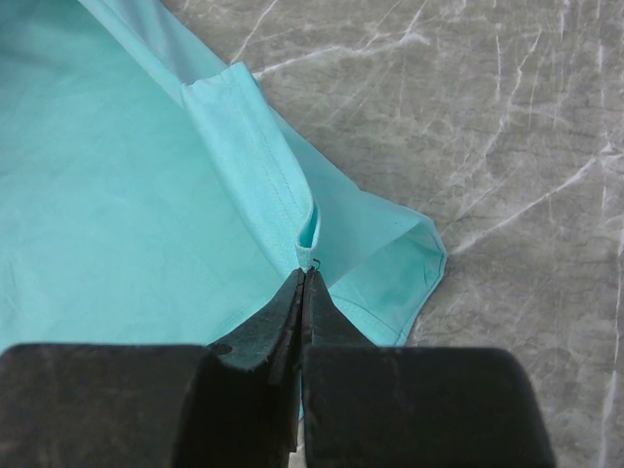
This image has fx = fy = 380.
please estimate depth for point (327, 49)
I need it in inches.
about 12.7 inches
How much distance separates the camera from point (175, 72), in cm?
about 28.4 centimeters
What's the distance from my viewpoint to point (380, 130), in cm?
about 30.4 centimeters
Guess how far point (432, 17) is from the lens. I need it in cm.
about 31.3 centimeters
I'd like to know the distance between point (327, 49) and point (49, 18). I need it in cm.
about 27.9 centimeters
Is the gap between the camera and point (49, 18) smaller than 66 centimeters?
yes
